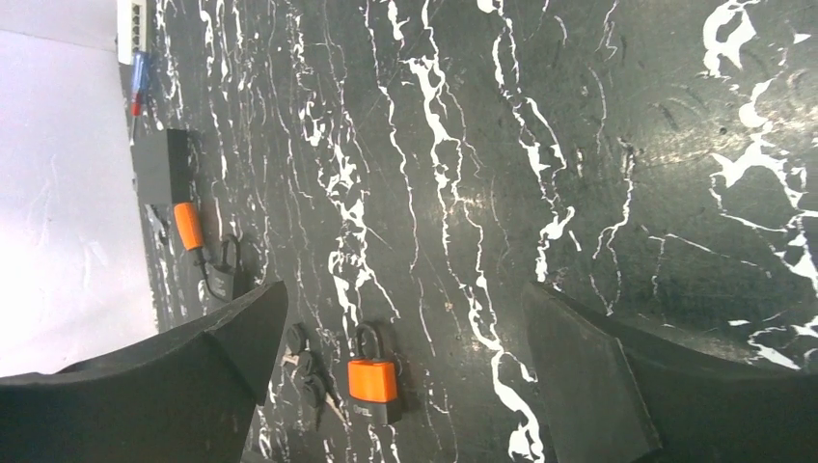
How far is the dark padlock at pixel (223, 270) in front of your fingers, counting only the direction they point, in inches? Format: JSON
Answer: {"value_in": 7}
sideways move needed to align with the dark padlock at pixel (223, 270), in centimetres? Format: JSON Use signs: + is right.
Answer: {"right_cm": -20}
